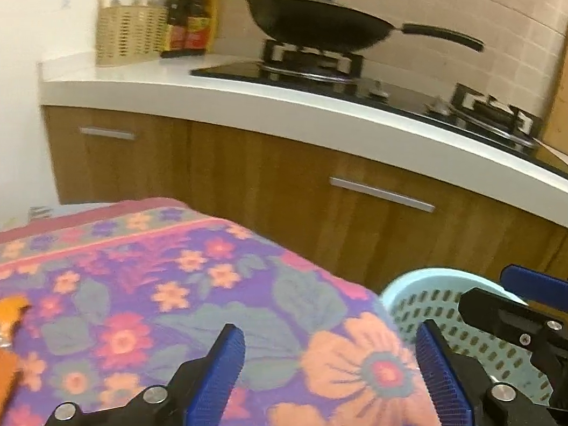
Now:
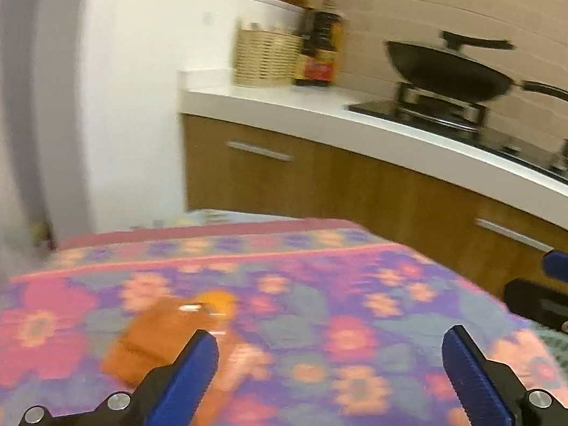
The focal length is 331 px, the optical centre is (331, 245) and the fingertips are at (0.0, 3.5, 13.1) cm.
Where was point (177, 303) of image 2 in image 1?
out of view
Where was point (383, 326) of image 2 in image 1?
[165, 322]
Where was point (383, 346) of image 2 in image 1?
[158, 347]
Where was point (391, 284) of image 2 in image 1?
[190, 269]
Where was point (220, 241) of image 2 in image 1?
[34, 240]
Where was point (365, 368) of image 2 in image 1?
[130, 376]
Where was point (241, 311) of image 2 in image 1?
[32, 315]
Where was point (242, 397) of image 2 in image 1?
[19, 409]
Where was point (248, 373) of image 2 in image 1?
[26, 384]
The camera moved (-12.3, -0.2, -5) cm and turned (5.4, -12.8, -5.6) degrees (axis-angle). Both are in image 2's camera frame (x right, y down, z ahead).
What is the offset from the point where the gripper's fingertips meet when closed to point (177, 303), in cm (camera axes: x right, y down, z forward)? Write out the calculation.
Match in image 1: out of view, so can't triangulate
Depth: about 22.9 cm
Right of the camera: about -11.6 cm
Down from the camera: about 4.4 cm
Offset = (right, down, depth) - fingertips = (-11.6, 4.4, 22.9) - (0.0, 3.5, 13.1) = (-11.6, 0.9, 9.8) cm
If I closed now, would that point be between the fingertips? no
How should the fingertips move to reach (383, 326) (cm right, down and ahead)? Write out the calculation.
Match in image 1: (165, 322)
Lens distortion: too large to triangulate
Depth: about 28.3 cm
Right of the camera: about 4.6 cm
Down from the camera: about 7.1 cm
Offset = (right, down, depth) - fingertips = (4.6, 7.1, 28.3) - (0.0, 3.5, 13.1) = (4.6, 3.6, 15.2) cm
If I closed now, would that point be between the fingertips? no
